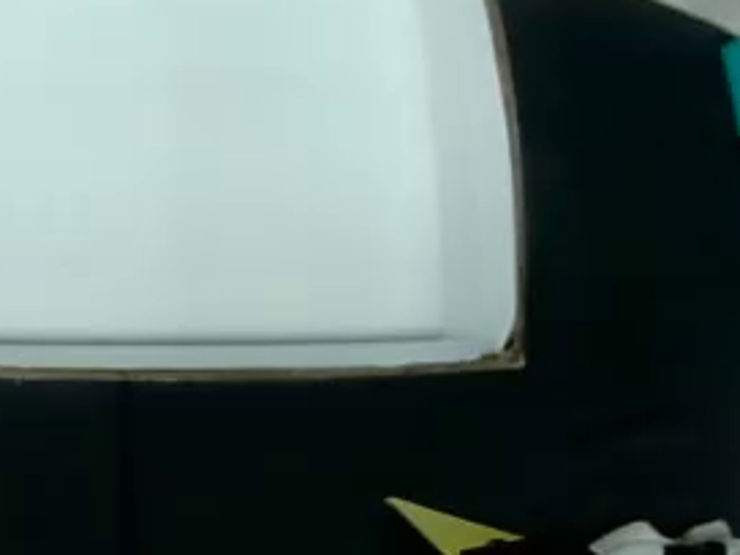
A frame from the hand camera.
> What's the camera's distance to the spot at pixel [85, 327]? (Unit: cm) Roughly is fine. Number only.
31
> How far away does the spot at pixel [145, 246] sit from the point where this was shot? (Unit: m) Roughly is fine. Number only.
0.33
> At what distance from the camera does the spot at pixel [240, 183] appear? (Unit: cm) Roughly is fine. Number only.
35
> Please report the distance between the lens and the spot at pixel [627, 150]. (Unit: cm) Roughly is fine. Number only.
45
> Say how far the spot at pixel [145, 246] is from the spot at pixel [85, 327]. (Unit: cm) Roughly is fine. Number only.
6
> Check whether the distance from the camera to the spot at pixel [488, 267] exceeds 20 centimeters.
Yes.
